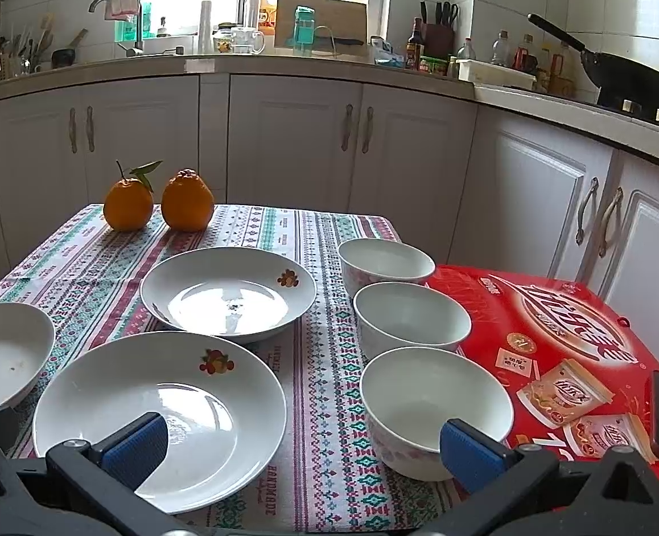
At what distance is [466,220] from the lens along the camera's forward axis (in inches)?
51.92

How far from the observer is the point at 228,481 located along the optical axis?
0.768ft

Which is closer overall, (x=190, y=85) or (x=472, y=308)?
(x=472, y=308)

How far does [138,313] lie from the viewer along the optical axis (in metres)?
0.411

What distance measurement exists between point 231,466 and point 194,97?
1104mm

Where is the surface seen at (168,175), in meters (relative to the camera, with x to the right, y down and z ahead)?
(-0.476, -0.289, 1.193)

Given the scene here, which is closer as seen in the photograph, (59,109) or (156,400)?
(156,400)

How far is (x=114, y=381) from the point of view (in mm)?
297

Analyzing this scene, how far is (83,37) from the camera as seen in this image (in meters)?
1.316

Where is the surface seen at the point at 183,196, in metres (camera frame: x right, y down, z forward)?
(-0.207, -0.106, 0.578)

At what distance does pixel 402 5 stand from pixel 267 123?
0.871 meters

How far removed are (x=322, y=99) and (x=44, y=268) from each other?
0.914 metres

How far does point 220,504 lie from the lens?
0.226m

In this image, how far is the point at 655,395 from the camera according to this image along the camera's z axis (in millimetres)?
376

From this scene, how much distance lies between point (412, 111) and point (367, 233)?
701mm

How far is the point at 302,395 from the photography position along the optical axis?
332 millimetres

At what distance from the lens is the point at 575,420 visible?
354mm

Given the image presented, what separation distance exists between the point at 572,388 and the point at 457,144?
101.9cm

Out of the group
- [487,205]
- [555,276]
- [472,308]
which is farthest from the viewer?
[487,205]

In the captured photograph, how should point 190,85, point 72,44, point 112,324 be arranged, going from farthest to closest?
point 72,44 → point 190,85 → point 112,324

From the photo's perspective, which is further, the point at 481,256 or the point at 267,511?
the point at 481,256

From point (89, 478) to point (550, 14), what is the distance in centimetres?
187.8

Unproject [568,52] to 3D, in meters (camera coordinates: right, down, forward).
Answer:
(0.924, -0.862, 1.302)
